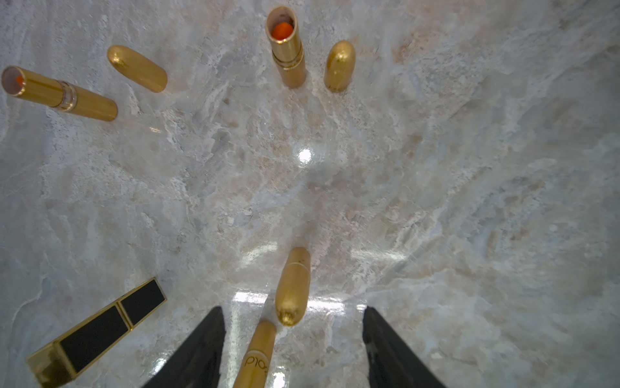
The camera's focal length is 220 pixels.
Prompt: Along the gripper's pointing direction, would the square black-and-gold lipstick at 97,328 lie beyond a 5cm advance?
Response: no

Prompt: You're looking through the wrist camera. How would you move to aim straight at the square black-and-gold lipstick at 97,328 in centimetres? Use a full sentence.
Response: Along its own axes, the gripper should go toward the square black-and-gold lipstick at 97,328 by 13cm left and 5cm down.

